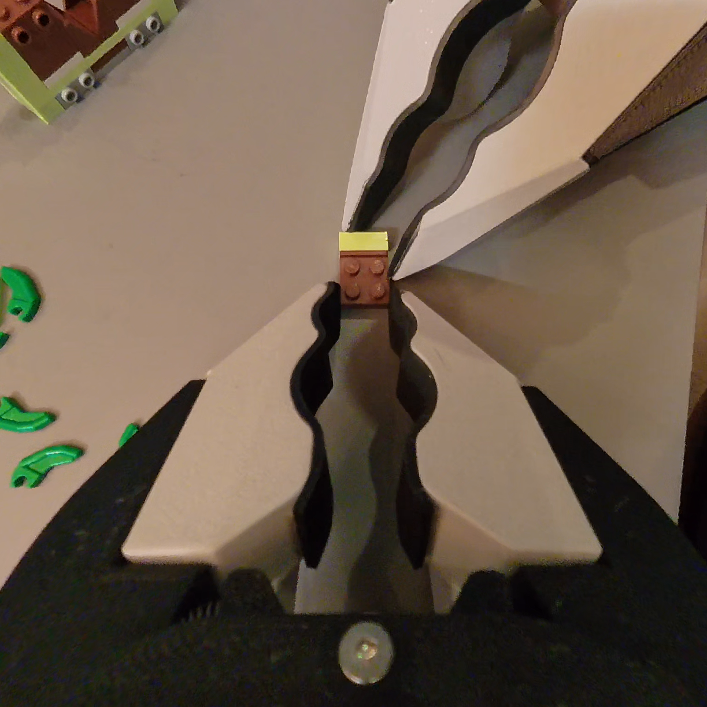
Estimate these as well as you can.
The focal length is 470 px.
point (582, 498) range from camera (cm) ... 7.1
point (440, 189) camera range (cm) ... 16.3
closest between point (525, 83) and point (618, 84) ... point (618, 84)
camera range to point (39, 148) (cm) ... 16.2
point (191, 410) vs point (509, 320) nearer camera ... point (191, 410)
